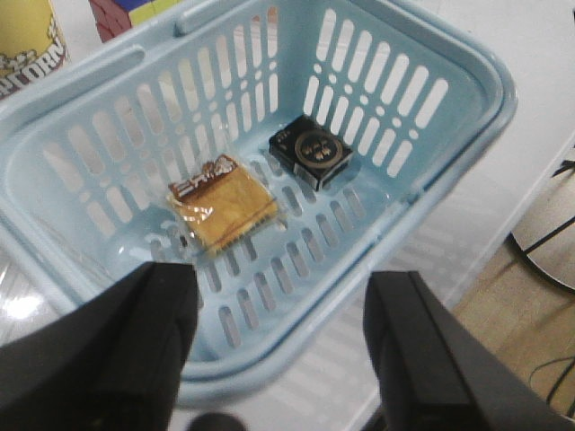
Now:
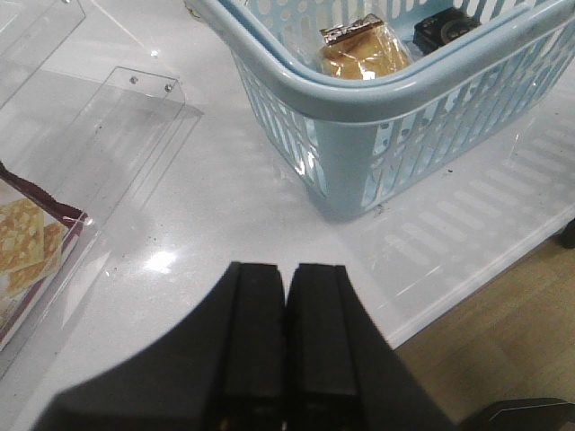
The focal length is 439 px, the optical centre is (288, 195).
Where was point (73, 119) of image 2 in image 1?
out of view
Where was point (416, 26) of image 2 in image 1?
[270, 140]
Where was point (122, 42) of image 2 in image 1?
out of view
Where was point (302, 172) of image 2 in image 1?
hidden
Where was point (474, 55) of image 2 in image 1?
[335, 311]
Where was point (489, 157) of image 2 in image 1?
hidden
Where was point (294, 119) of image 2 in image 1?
hidden
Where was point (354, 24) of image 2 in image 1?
[205, 172]
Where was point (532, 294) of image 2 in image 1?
hidden
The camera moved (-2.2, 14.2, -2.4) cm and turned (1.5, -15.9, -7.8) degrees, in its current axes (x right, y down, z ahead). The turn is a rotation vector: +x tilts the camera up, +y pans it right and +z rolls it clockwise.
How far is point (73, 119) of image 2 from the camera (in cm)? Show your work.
In image 1: out of view, so can't triangulate
Estimated depth ≈ 49.2 cm
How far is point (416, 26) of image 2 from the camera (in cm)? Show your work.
In image 1: (270, 140)
Lens distortion: small
Corrected for the turn = (270, 140) rotated by (-1.5, 15.9, 7.8) degrees = (400, 157)
Shift in y = 157 − 26 = 131 px
Pixels from centre = 157 − 195 = -38 px
Depth = (focal length × move down − pixels from centre × move ahead) ÷ shift = (439 × 14.2 − (-38) × (-2.4)) ÷ 131 = (6233.8 − 91.2) ÷ 131 = 6142.6 ÷ 131 = 46.9 cm
